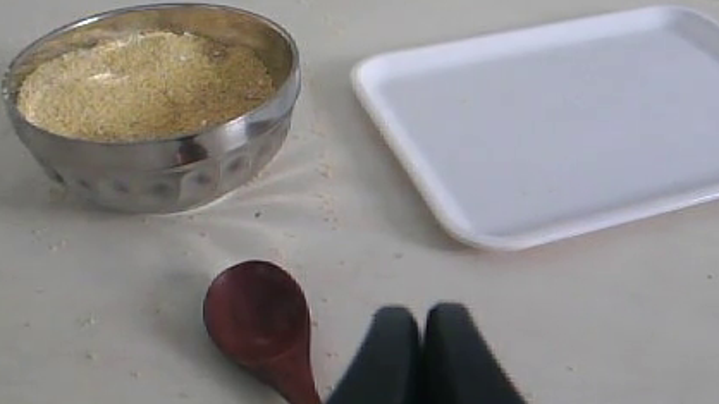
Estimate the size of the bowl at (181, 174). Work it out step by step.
Real size ~ 12.6 cm
Opposite edges: (7, 108), (293, 108)
Apparent size = 293 - 7 = 286 px
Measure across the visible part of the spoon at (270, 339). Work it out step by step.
Real size ~ 4.0 cm
Opposite edges: (247, 368), (305, 298)
Apparent size = sqrt((305 - 247)**2 + (368 - 298)**2) = 91 px
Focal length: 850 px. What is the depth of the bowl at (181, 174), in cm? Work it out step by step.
Depth = focal length * real size / apparent size = 850 * 12.6 / 286 = 37.4 cm
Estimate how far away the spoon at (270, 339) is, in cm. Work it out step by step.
Depth = focal length * real size / apparent size = 850 * 4.0 / 91 = 37.4 cm
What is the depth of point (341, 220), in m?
0.421
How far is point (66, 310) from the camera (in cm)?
36.9
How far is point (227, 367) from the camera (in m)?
0.344
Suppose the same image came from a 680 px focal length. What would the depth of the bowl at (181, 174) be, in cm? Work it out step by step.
Depth = focal length * real size / apparent size = 680 * 12.6 / 286 = 30.0 cm
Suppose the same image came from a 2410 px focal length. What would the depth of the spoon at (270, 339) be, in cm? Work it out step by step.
Depth = focal length * real size / apparent size = 2410 * 4.0 / 91 = 105.9 cm
